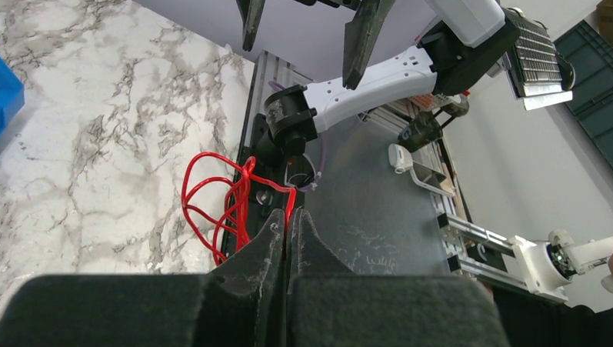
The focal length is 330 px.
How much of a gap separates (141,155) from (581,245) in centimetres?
99.7

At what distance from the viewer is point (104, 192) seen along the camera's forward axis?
1.383 feet

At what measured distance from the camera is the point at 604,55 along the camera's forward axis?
1.91 meters

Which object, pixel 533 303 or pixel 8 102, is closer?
pixel 8 102

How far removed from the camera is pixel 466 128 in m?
2.81

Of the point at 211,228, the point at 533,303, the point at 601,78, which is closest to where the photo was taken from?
the point at 211,228

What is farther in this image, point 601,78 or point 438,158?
point 601,78

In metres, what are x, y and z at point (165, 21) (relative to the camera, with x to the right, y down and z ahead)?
(-0.281, -0.303, 0.660)

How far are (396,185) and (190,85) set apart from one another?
0.50m

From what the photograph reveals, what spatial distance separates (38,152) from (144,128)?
0.14 meters

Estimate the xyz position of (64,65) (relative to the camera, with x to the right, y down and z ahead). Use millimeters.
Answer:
(-356, -159, 486)

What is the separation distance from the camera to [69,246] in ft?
1.21

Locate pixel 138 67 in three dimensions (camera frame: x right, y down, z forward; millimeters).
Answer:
(-283, -179, 559)

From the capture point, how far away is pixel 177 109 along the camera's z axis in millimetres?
556

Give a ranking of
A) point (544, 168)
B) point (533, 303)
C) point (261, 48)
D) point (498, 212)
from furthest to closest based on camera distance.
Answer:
point (498, 212) → point (544, 168) → point (533, 303) → point (261, 48)

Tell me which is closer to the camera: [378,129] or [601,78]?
[378,129]

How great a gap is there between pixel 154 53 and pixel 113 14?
3.93 inches

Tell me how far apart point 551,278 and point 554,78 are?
1.600ft

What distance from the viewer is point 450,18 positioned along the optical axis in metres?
0.40

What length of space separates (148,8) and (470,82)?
63.6cm

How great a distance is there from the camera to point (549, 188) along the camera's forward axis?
207.5 cm

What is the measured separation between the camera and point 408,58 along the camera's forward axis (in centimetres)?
49.8

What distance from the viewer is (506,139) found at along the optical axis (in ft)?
8.01
